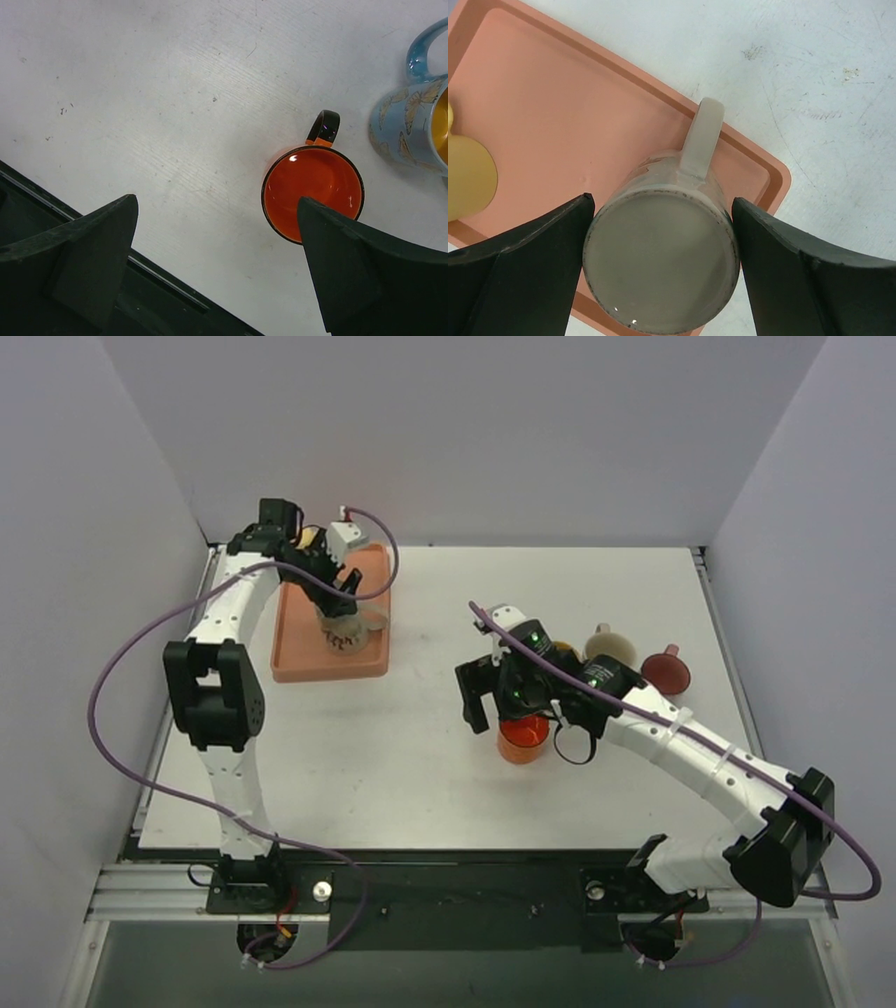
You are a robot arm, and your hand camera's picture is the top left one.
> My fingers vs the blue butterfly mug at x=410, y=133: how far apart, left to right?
right 15.1 centimetres
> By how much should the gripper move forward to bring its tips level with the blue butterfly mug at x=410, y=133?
7.7 centimetres
